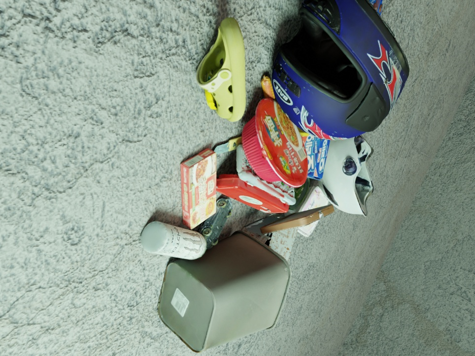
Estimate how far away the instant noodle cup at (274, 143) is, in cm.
93.7
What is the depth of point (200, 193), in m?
0.878
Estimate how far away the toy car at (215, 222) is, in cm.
98.1
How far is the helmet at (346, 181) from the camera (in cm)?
128.7
